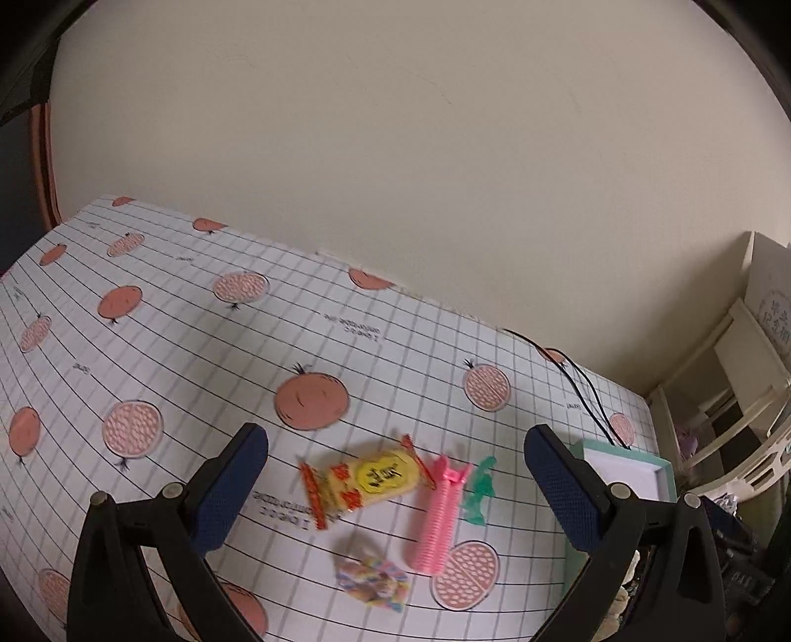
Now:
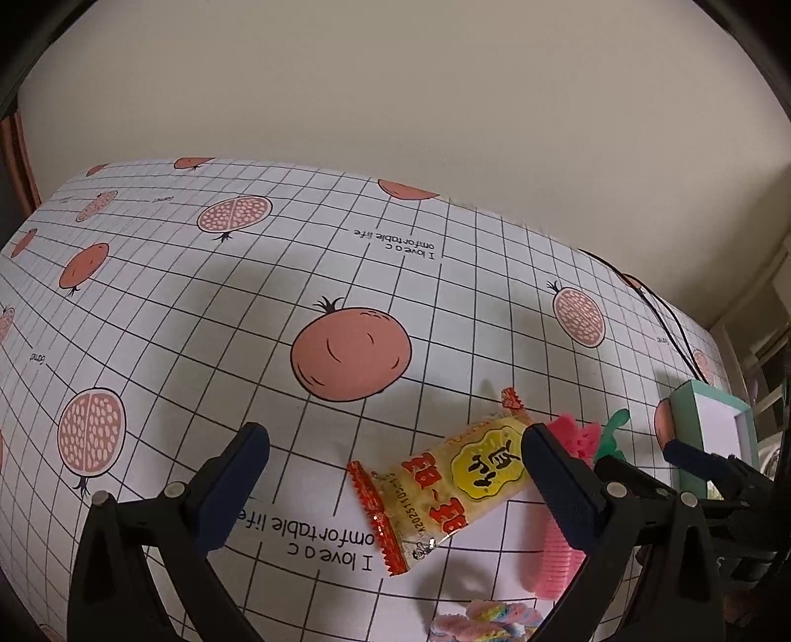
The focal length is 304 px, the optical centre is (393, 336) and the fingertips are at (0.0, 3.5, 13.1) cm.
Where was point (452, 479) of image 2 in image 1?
[356, 479]
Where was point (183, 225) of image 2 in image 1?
[202, 289]
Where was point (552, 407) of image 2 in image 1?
[443, 450]
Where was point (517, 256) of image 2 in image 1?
[444, 339]
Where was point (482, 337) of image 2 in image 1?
[399, 399]
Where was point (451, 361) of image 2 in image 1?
[373, 413]
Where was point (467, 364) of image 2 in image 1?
[384, 416]
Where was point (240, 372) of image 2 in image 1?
[242, 405]
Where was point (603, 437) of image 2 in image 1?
[474, 473]
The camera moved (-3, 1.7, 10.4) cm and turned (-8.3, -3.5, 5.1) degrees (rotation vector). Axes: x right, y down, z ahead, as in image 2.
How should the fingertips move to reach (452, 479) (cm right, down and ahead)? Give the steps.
Match in image 1: (356, 479)
Lens distortion: too large to triangulate
Depth by eye ≈ 11.3 cm
Right of the camera ≈ 2.4 cm
Down from the camera ≈ 5.9 cm
From the fingertips = (right, down, depth) − fingertips = (2.4, 5.9, 11.3) − (0.0, 3.5, 13.1) = (2.4, 2.4, -1.8) cm
Would the fingertips close on that exact spot? no
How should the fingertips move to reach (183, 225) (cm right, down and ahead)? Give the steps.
Match in image 1: (202, 289)
Lens distortion: too large to triangulate
Depth by eye ≈ 20.4 cm
Right of the camera ≈ -18.3 cm
Down from the camera ≈ -9.6 cm
From the fingertips = (right, down, depth) − fingertips = (-18.3, -9.6, 20.4) − (0.0, 3.5, 13.1) = (-18.3, -13.1, 7.3) cm
Would the fingertips close on that exact spot? no
